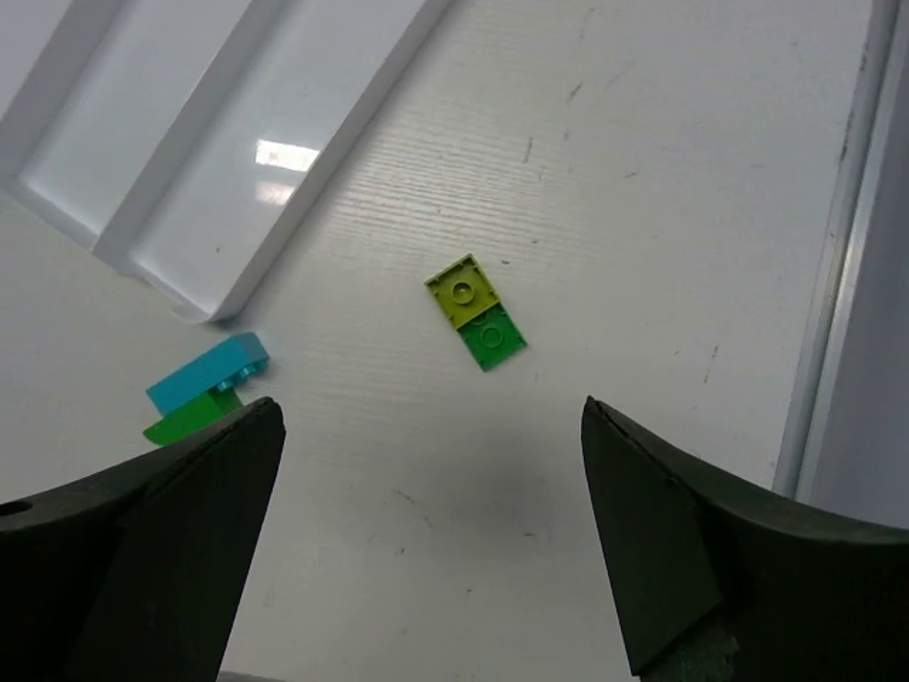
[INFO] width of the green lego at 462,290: 3.2cm
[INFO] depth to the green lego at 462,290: 33.8cm
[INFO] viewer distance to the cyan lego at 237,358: 32.4cm
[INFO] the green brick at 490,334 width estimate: 3.1cm
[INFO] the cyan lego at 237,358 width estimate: 2.1cm
